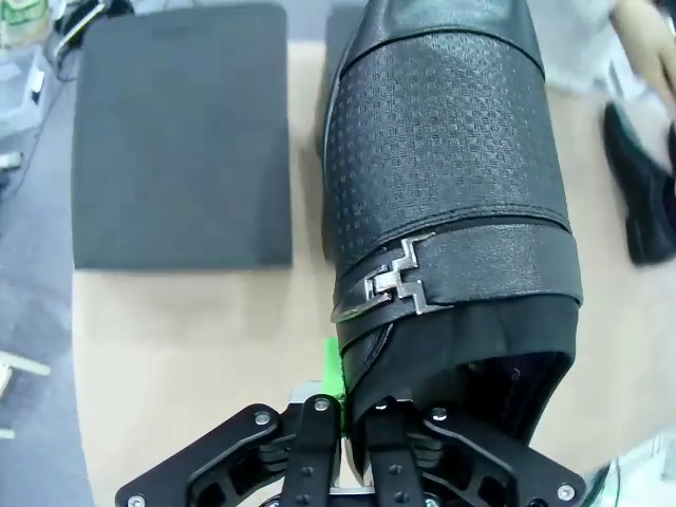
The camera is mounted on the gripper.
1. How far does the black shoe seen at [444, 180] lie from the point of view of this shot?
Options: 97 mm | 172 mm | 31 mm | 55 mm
97 mm
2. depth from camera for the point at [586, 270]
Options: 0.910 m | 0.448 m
0.448 m
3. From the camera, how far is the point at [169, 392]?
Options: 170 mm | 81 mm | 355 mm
355 mm
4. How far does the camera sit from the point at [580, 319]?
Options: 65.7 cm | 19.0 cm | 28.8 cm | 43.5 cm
43.5 cm
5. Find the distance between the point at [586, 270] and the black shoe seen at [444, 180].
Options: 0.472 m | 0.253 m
0.472 m
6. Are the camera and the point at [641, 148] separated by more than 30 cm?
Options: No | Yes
Yes
